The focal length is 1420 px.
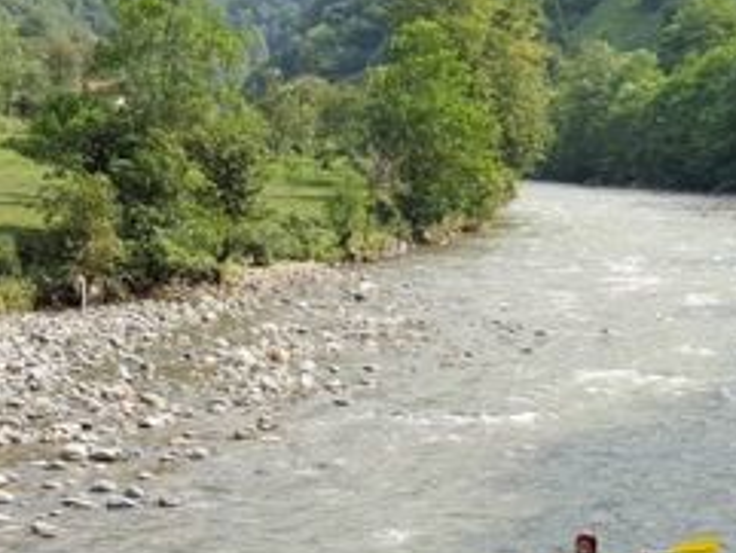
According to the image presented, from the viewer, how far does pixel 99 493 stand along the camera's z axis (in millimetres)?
25140

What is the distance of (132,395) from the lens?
32259 mm

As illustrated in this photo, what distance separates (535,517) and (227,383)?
40.0 ft

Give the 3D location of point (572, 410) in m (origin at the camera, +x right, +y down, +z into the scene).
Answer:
(4.45, 2.92, 30.61)

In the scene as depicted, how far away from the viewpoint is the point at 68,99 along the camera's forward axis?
5066 centimetres

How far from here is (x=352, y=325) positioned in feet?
138

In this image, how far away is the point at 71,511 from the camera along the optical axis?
79.1 ft

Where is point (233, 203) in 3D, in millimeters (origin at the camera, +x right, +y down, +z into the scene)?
(-4832, -2741, 54496)

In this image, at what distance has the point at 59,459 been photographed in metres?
27.4

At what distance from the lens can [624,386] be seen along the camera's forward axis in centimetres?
3303

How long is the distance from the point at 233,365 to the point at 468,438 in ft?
29.4

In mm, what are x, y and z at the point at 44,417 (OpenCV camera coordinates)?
(-6389, 2829, 30268)

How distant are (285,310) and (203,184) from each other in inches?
364

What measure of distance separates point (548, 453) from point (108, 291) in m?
22.8

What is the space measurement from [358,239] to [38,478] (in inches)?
1376

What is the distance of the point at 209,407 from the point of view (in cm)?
3155

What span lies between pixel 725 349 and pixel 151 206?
21169mm

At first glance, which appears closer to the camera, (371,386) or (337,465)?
(337,465)

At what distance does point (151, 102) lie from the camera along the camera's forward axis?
173ft
